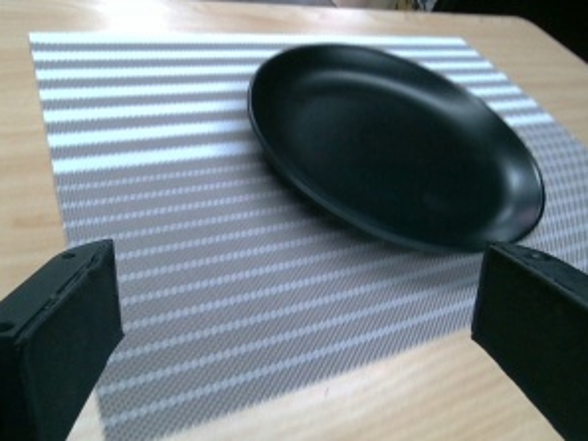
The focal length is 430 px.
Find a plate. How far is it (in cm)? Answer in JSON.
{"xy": [387, 143], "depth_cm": 31.9}
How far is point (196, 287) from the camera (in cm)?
21.6
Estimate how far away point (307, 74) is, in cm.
33.3
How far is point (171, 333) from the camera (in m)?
0.199
